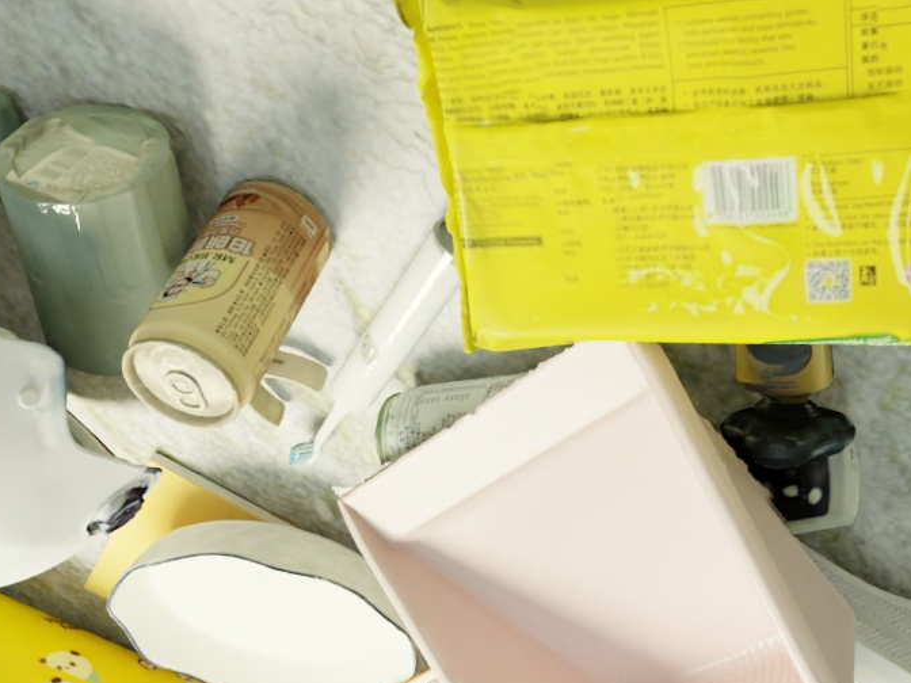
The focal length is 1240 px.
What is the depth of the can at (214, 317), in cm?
57.7
